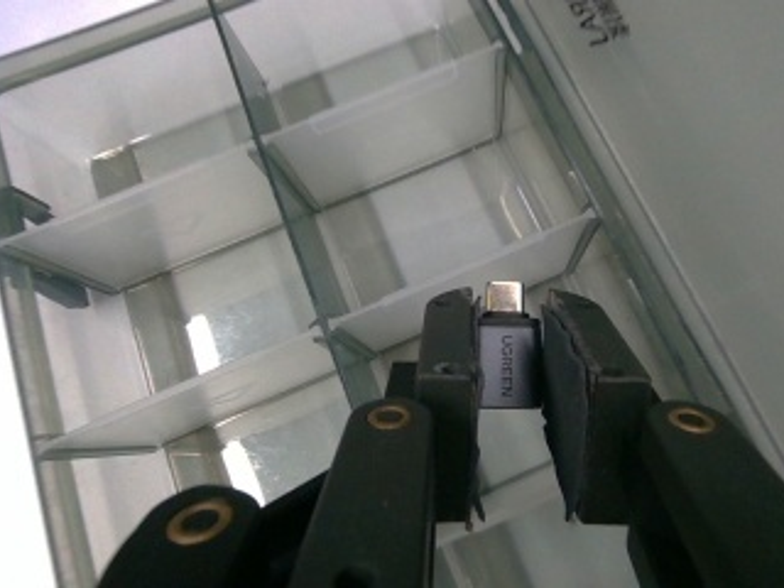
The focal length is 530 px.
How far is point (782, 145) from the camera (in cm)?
16.2
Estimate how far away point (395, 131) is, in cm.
14.1
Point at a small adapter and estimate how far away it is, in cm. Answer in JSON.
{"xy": [508, 329], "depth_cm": 9.1}
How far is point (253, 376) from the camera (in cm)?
12.2
